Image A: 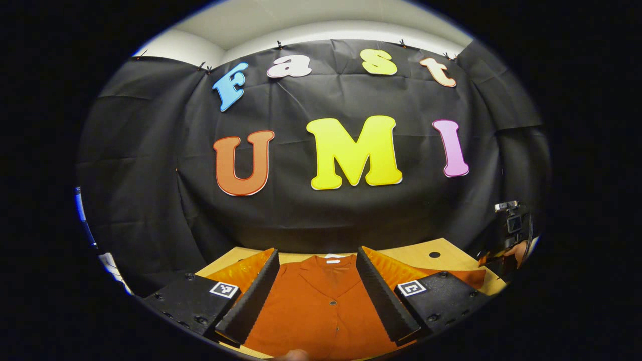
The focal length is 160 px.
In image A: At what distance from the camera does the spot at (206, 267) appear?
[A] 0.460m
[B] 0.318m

A

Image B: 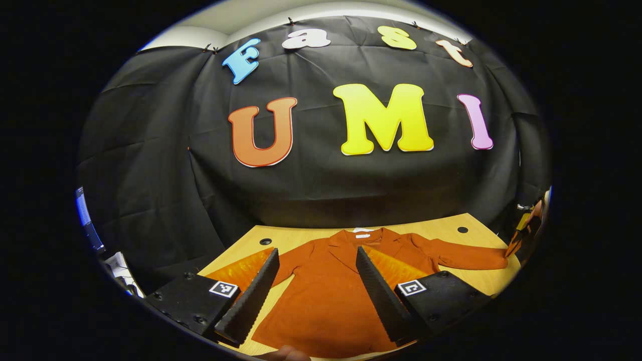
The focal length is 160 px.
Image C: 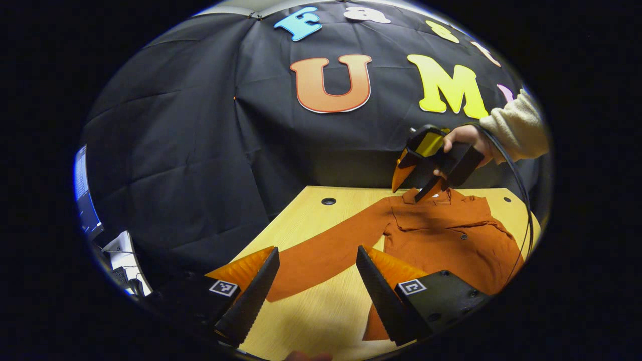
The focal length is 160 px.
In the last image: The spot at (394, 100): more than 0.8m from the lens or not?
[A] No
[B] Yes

A

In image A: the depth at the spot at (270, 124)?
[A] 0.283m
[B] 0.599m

B

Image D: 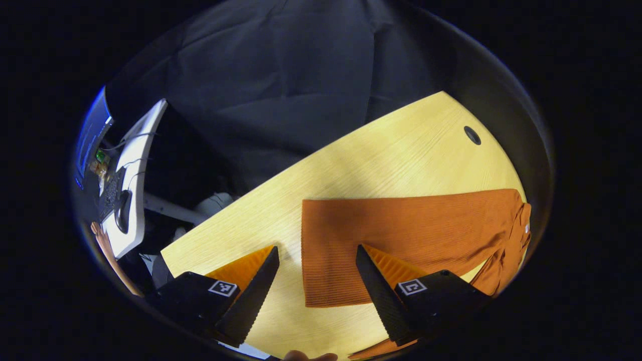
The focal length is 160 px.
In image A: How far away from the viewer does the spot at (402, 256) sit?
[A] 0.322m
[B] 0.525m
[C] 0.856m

B

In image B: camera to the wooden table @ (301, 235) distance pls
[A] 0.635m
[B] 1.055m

A

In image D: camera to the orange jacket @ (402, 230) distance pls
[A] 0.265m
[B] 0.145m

B

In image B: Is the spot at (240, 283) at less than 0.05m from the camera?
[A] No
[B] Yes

A

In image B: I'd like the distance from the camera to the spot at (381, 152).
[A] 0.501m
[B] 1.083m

A

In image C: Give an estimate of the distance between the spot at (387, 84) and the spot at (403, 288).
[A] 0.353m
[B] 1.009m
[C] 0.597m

C

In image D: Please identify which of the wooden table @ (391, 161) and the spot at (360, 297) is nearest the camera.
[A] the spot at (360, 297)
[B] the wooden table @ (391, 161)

A

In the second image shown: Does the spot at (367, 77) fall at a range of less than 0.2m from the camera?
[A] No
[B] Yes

A

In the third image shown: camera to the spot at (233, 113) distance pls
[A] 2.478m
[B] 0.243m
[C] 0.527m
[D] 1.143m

C

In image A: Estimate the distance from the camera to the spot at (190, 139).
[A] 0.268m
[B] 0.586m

B

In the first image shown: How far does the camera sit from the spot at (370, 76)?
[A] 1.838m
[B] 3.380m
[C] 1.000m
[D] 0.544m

D

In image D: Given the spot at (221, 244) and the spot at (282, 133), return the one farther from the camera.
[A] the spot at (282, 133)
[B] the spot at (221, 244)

A

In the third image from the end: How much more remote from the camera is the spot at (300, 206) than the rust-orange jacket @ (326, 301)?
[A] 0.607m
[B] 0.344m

B

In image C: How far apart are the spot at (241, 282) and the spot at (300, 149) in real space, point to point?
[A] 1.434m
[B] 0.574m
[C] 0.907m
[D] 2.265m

B

